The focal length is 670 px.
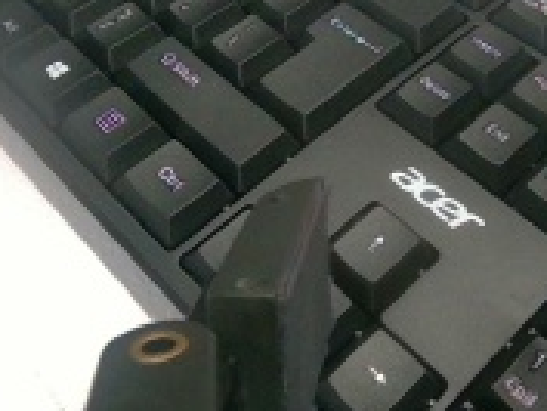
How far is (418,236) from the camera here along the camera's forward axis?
0.133m

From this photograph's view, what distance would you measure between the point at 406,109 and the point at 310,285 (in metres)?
0.077

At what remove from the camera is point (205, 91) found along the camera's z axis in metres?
0.163

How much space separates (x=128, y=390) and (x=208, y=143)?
0.308ft

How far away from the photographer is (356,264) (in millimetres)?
131

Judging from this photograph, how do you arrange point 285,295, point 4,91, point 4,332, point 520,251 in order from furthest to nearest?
point 4,91 > point 4,332 > point 520,251 > point 285,295

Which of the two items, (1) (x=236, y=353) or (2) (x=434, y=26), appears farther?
(2) (x=434, y=26)

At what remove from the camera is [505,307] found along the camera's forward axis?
0.406 feet

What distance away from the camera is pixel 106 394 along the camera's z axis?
0.216ft

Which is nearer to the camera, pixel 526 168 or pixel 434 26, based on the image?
pixel 526 168

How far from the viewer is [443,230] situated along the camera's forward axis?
5.34 inches

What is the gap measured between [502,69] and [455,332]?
66 millimetres

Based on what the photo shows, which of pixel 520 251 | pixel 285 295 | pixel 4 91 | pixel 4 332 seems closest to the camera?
pixel 285 295

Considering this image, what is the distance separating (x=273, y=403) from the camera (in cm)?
7.5

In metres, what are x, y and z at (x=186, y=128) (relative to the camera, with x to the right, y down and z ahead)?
(-0.019, -0.018, 0.159)

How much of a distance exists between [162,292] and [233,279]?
6.9cm

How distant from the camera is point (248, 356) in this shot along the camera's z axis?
75mm

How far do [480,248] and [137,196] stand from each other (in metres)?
0.073

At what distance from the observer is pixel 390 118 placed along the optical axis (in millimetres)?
154

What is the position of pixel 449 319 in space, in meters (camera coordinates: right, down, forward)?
(0.034, 0.022, 0.125)

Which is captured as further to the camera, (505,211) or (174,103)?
(174,103)

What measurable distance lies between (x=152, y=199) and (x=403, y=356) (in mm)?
63

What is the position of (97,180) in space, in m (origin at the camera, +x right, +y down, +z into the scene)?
(-0.038, -0.006, 0.159)
